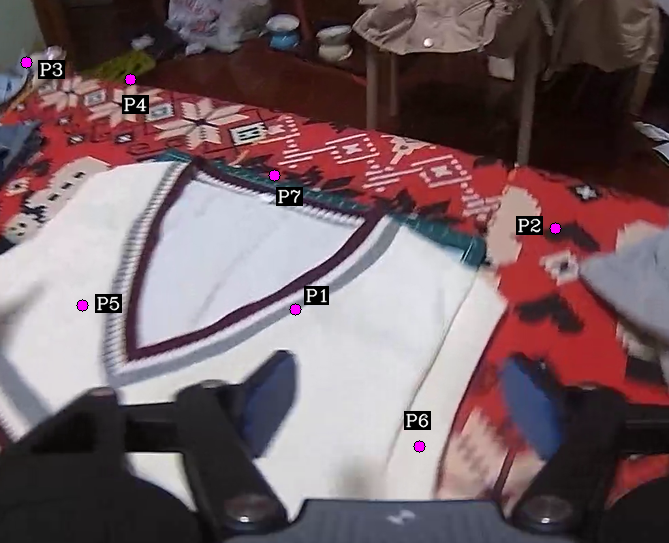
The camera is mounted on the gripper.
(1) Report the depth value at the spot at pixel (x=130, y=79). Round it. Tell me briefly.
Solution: That's 174cm.
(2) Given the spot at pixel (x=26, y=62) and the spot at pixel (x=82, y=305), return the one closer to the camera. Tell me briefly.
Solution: The spot at pixel (x=82, y=305) is nearer.
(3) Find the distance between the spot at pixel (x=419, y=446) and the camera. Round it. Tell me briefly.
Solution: Maybe 23cm.
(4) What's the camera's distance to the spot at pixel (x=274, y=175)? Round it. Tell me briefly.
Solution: About 41cm.
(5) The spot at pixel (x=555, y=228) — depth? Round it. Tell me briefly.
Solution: Looks like 33cm.
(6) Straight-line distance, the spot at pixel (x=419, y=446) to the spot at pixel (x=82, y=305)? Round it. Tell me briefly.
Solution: Estimated: 24cm.
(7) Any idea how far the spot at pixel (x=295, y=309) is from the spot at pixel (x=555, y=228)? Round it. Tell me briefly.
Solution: Looks like 19cm.
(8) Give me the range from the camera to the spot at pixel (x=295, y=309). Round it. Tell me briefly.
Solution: Estimated at 30cm.
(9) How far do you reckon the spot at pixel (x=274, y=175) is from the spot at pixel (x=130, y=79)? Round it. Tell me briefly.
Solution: My estimate is 165cm.
